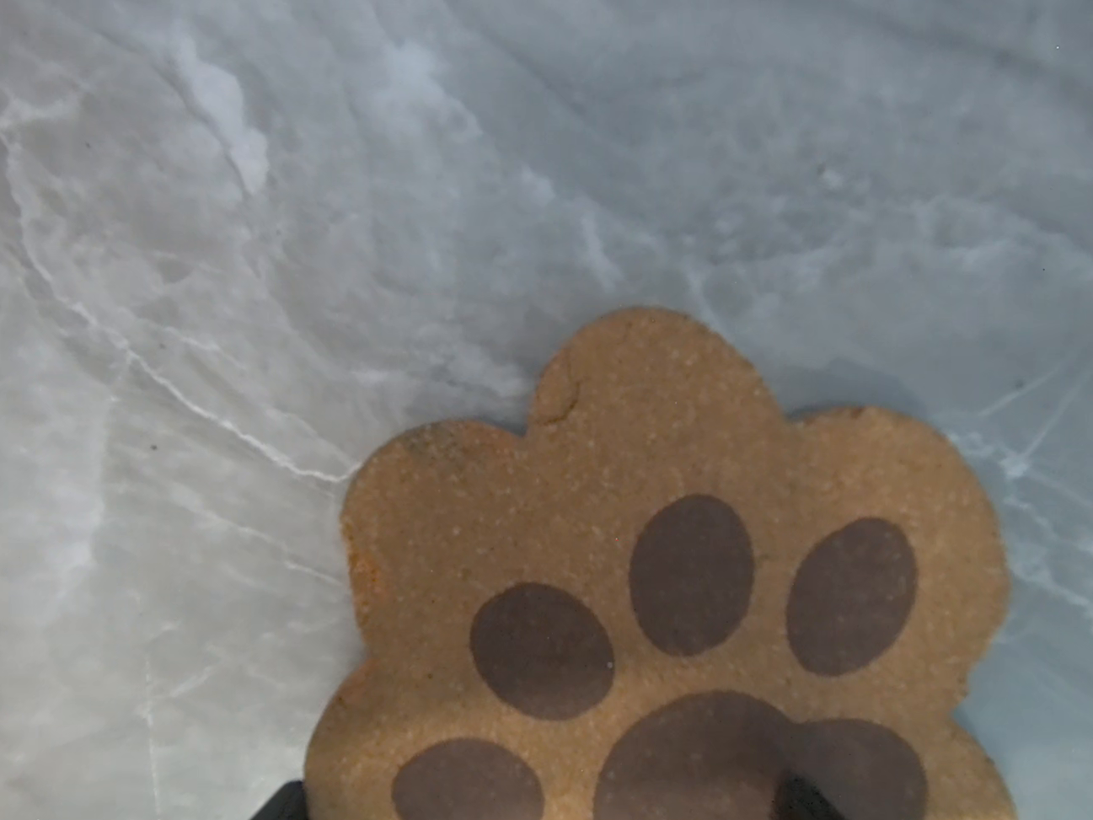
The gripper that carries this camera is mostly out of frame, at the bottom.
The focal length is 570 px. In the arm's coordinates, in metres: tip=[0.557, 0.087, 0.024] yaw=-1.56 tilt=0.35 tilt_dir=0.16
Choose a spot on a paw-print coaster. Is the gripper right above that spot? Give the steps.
Paw-print coaster: at (684, 595)
Going straight down, the gripper lands at: (549, 803)
Gap right in the image ≈ 0.021 m
Gap up in the image ≈ 0.034 m
Image right, in the arm's axes = (cos(yaw), sin(yaw)) = (cos(-1.56), sin(-1.56)) = (0.011, -1.000)
Image up, in the arm's axes = (-sin(yaw), cos(yaw)) = (1.000, 0.011)
Move = gap right × image right + gap up × image up = 0.021 × (0.011, -1.000) + 0.034 × (1.000, 0.011) = (0.034, -0.021) m
Goal = tip + move = (0.557, 0.087) + (0.034, -0.021) = (0.591, 0.066) m
Distance to move = √(0.034² + (-0.021)²) = 0.040 m
Lined up (within 0.02 m)? 0.040 ≥ 0.02, so no
